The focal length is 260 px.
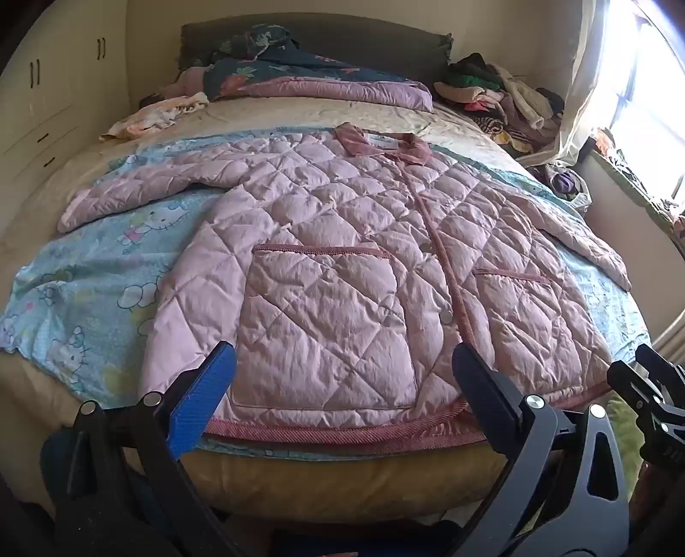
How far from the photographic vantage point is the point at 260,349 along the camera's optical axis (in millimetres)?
194

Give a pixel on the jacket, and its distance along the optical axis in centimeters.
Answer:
(343, 240), 29.1 centimeters

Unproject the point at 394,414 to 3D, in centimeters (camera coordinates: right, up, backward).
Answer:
(3.9, -10.8, -17.9)

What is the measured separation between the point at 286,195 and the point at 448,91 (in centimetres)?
185.7

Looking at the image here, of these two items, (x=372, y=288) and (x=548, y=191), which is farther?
(x=548, y=191)

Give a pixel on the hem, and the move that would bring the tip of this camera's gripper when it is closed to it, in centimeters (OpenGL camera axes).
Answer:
(343, 433), offset (0.0, -8.2, -3.7)

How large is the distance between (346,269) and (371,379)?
109 millimetres

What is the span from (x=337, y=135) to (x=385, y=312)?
49.1cm

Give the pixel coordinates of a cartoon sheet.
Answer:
(86, 274)

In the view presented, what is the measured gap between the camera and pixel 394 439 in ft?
0.565

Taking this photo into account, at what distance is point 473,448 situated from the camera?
182 mm

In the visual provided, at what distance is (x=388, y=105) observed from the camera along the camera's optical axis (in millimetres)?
1124

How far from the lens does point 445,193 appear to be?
0.425 m

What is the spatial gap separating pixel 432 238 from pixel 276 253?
7.36 inches

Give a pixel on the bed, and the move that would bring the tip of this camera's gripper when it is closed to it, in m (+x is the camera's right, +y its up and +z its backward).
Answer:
(343, 476), offset (0.000, -0.127, -0.034)

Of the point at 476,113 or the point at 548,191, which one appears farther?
the point at 476,113

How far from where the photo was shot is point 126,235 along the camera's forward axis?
0.994 ft

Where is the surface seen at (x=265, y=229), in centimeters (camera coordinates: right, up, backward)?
(-8.8, 5.0, -29.0)

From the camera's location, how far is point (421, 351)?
211 mm

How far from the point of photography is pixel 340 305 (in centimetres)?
22.7

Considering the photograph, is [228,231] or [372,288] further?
[228,231]
